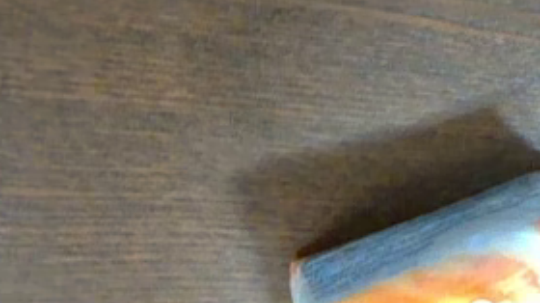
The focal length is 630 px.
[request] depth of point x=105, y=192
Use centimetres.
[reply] I'd estimate 14.1 cm.
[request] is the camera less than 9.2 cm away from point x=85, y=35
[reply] nope
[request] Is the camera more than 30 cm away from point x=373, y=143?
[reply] nope
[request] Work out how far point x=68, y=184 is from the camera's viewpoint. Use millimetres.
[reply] That's 139 mm.
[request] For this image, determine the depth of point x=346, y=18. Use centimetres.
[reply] It's about 13.5 cm away.
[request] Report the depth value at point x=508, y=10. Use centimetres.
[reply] Somewhere near 14.1 cm.
